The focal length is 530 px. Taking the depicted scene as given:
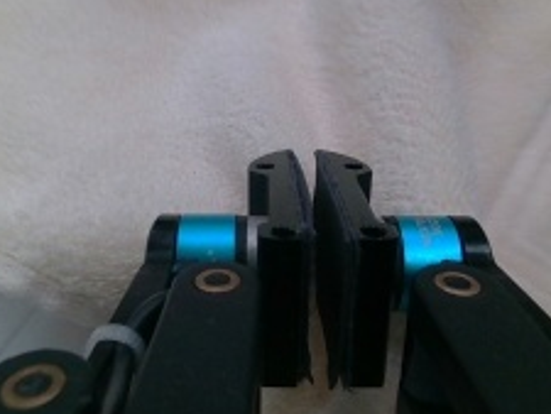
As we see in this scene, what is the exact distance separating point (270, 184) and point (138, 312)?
36 mm

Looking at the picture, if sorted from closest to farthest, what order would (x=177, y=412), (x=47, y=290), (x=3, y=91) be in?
(x=177, y=412) < (x=47, y=290) < (x=3, y=91)

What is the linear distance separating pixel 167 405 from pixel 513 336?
1.60 inches

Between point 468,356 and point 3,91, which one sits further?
point 3,91

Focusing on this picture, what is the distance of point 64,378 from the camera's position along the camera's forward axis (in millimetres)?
60

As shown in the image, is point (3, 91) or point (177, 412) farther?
point (3, 91)

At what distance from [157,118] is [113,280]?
6.2cm

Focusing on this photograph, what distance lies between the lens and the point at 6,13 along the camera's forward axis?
171 millimetres

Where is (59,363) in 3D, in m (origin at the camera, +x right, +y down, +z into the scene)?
(-0.025, 0.018, 0.062)

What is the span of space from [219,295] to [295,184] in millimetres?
37

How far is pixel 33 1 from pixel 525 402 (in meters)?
0.184

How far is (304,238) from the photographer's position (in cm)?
8.3

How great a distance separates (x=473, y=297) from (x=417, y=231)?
17 millimetres

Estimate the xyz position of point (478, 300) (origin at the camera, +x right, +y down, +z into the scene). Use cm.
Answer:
(2.7, 1.2, 7.2)

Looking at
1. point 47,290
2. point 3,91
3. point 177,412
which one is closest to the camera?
point 177,412

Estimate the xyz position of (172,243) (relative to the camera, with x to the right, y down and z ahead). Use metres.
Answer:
(-0.017, 0.006, 0.087)

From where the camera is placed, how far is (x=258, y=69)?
0.168m

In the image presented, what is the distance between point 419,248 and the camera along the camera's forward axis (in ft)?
0.279

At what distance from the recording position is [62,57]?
16.6 cm

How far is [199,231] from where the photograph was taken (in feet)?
0.290

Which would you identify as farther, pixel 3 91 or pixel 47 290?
pixel 3 91

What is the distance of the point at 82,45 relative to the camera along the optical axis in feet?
0.554

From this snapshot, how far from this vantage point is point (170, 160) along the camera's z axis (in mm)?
150
